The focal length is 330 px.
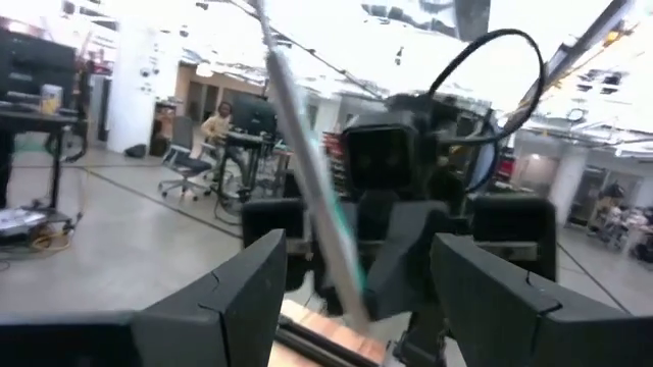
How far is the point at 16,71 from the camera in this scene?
2.201m

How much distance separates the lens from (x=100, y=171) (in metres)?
4.301

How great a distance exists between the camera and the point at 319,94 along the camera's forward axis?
192.25 inches

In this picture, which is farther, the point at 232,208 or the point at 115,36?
the point at 115,36

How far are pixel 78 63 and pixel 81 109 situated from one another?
13.58 inches

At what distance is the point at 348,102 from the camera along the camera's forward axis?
484.1cm

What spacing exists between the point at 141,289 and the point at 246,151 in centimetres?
212.2

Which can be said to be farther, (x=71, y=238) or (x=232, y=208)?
(x=232, y=208)

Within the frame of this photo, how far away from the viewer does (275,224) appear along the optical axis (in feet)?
0.698

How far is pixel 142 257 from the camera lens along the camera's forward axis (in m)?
2.625

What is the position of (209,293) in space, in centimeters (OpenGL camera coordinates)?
(-2.3, -2.1, -6.4)

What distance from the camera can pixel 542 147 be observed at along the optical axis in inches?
188.78

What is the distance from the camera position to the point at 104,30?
488.2 cm

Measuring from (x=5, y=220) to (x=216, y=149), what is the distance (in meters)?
2.012

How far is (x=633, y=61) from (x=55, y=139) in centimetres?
586.5

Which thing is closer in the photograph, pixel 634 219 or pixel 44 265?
pixel 44 265

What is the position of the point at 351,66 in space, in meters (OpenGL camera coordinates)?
(0.317, 1.718, -4.736)
